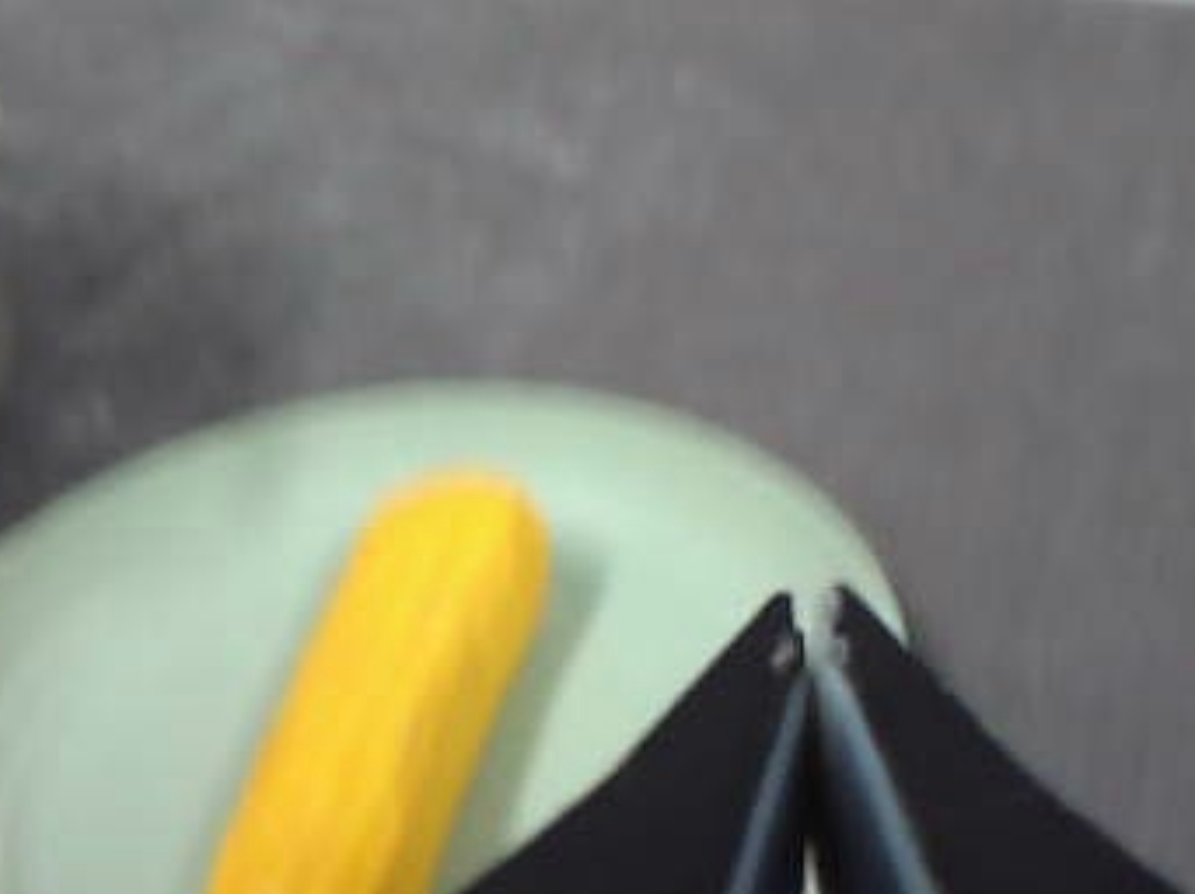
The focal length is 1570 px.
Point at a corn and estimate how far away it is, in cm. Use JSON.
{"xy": [361, 770], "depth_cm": 27.7}
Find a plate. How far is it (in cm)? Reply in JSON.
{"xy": [61, 724], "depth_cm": 32.6}
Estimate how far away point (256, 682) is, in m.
0.341
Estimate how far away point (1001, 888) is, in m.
0.084
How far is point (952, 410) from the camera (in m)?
0.448
